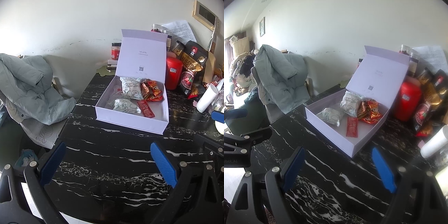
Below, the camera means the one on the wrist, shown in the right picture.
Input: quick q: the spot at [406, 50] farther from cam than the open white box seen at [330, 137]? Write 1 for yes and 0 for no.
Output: 1
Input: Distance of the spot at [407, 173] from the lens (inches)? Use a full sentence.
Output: Measured from the camera, the spot at [407, 173] is 2.4 inches away.
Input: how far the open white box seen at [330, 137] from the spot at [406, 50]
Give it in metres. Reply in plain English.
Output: Straight-line distance, the open white box seen at [330, 137] to the spot at [406, 50]: 0.540 metres.
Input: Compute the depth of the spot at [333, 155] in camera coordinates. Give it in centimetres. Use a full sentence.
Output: The spot at [333, 155] has a depth from the camera of 28.5 centimetres.
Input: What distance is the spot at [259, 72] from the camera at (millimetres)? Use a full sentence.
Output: In this image, the depth of the spot at [259, 72] is roughly 626 millimetres.
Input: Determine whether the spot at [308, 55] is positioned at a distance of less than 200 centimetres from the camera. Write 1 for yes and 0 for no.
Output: 1
